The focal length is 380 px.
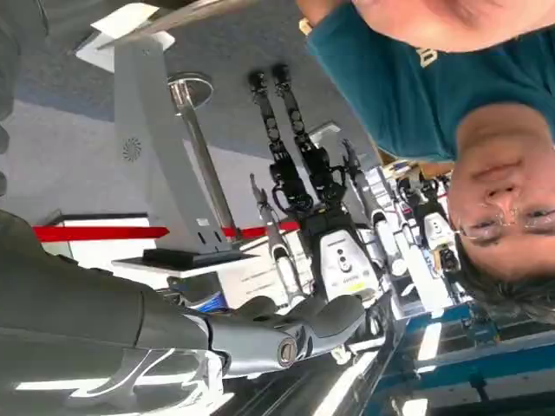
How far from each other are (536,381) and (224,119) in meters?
3.37

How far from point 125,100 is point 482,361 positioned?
3789mm

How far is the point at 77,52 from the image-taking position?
1.46 m

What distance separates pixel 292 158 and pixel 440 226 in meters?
2.25

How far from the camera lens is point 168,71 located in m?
1.87

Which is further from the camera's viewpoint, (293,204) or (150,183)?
(293,204)

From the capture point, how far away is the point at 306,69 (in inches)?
92.44

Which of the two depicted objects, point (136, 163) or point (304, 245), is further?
point (304, 245)

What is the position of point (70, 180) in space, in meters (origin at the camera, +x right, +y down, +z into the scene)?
(-1.423, -0.187, 2.506)

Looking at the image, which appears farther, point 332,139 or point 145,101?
point 332,139

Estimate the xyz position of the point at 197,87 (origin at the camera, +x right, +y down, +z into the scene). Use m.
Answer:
(-0.447, -0.665, 2.062)

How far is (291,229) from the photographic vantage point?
7.245ft

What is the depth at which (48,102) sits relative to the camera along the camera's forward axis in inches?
67.71

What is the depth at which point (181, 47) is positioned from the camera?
173.8cm

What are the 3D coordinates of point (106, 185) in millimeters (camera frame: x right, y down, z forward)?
(-1304, -168, 2791)

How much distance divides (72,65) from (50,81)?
139mm

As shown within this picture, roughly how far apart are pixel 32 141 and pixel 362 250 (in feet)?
6.13

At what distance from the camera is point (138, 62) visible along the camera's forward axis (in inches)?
55.97

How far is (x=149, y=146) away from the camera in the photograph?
1338 millimetres

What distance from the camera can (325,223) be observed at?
2.08 m

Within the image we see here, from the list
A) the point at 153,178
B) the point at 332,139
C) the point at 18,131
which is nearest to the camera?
the point at 153,178

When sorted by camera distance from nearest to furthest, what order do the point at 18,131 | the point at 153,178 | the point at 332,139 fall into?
1. the point at 153,178
2. the point at 18,131
3. the point at 332,139

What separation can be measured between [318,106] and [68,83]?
5.830 feet
